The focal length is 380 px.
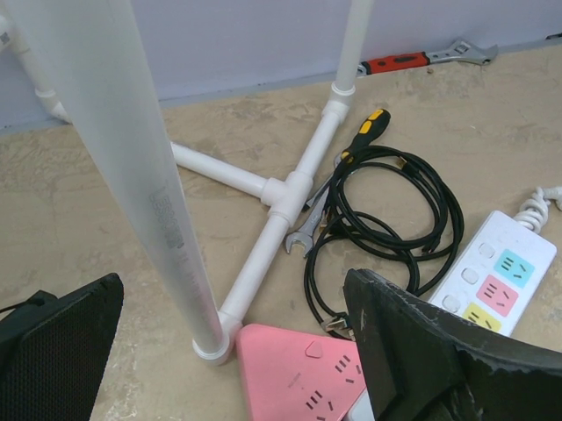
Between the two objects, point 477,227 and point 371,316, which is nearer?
point 371,316

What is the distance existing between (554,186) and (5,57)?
730 millimetres

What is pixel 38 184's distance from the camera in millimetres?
461

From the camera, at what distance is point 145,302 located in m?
0.394

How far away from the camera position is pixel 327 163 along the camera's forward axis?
50.8 cm

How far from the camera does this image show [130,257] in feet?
1.373

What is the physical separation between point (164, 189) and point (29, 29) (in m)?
0.061

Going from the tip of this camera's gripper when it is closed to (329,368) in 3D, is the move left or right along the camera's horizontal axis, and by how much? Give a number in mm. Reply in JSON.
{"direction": "right", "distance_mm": 60}

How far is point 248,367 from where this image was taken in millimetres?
325

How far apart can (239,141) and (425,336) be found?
0.456 metres

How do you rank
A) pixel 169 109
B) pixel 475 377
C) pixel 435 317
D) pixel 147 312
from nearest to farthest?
pixel 475 377
pixel 435 317
pixel 147 312
pixel 169 109

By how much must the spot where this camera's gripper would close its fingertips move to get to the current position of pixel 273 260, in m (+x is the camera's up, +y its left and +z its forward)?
(-0.032, -0.007, 0.283)

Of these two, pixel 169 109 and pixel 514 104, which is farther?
pixel 514 104

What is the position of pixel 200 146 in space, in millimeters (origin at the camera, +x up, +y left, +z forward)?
(87, 111, 512)

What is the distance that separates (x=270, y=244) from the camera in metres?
0.411

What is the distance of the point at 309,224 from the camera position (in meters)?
0.453

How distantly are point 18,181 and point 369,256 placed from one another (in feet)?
1.464

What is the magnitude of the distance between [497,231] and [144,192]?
429 millimetres

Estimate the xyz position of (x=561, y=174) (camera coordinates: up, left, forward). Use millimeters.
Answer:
(48, -382, 531)

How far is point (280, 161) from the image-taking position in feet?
1.666

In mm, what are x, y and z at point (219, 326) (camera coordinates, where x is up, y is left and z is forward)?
(-90, 48, 289)

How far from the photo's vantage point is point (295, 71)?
2.001 feet

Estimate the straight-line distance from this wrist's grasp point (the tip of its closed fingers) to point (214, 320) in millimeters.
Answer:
137

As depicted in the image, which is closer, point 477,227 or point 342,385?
point 342,385

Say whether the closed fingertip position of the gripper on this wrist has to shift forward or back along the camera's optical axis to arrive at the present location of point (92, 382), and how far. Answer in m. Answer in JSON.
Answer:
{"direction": "back", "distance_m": 0.031}

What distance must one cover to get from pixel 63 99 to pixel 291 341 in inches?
11.65

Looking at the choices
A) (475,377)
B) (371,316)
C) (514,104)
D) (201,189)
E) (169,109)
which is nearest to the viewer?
(475,377)
